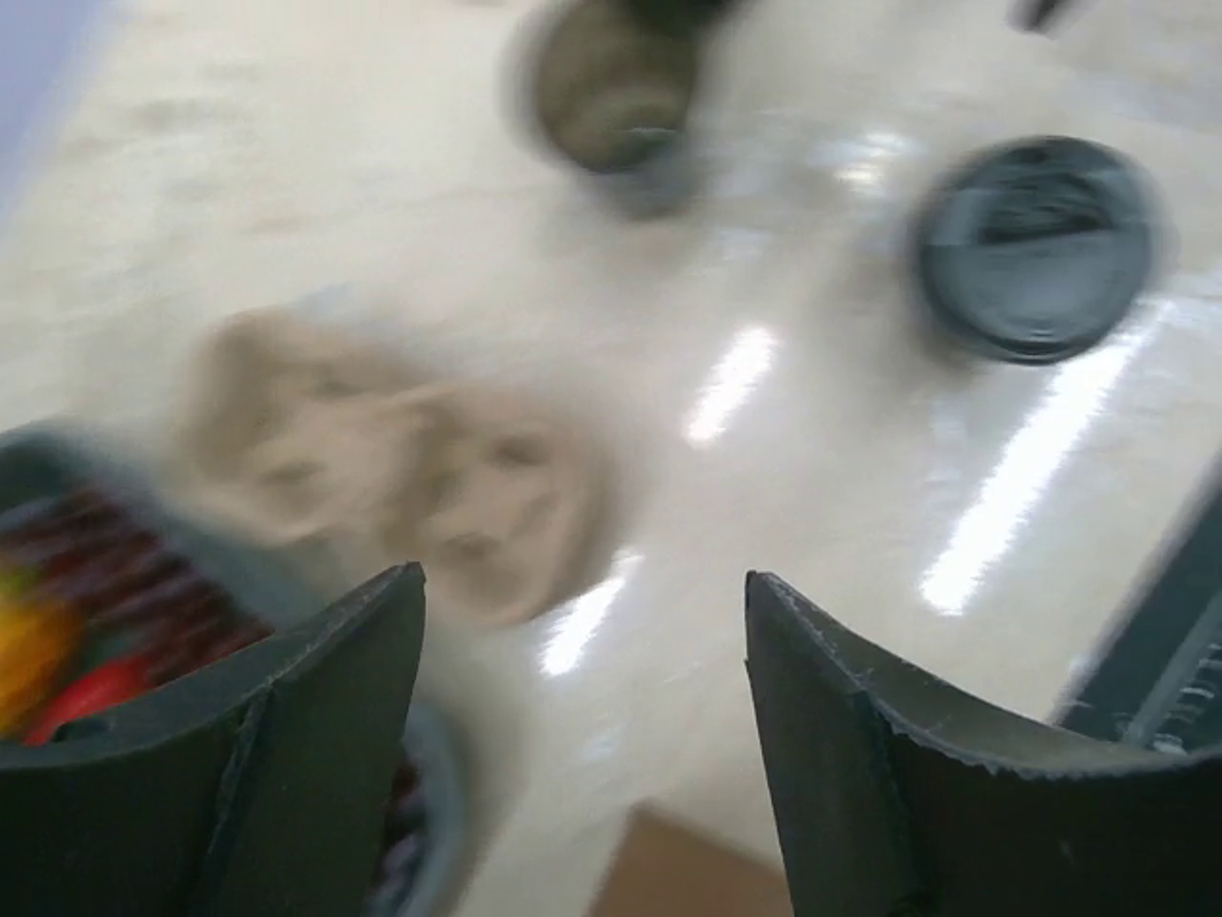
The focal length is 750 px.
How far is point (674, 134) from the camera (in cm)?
39.1
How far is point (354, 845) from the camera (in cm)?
10.9
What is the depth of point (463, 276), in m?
0.429
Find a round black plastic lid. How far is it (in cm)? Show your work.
Position in the image: (1033, 243)
Endpoints: (915, 250), (1154, 250)
Span in pixels = 1154 - 915 = 239 px
True span ≈ 8.4 cm
Distance = focal length · true span / span in pixels = 750 · 8.4 / 239 = 26.4 cm
